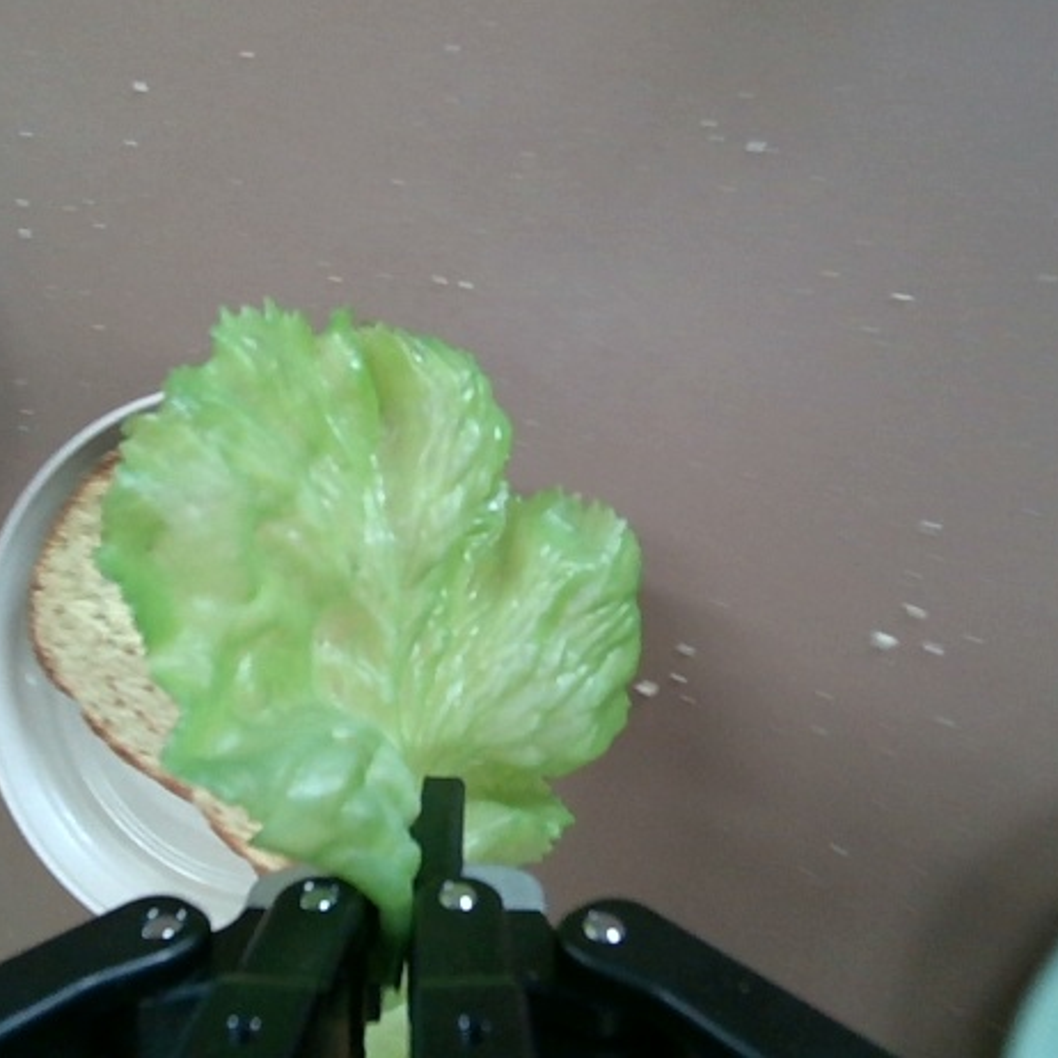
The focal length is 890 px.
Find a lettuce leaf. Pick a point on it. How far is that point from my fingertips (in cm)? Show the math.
Where the fingertips would meet: at (415, 835), depth ≈ 16.4 cm
Lettuce leaf: at (365, 612), depth ≈ 14.2 cm
Ahead = object depth - fingertip depth = 14.2 - 16.4 = -2.2 cm
Right of the fingertips ≈ -0.6 cm
Down from the fingertips ≈ -4.4 cm
Straight-line distance = √(ahead² + right² + down²) = √((-2.2)² + (-0.6)² + (-4.4)²) = 5.0 cm
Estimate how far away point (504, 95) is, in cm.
30.3
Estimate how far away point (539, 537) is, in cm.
15.3
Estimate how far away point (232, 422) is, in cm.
14.3
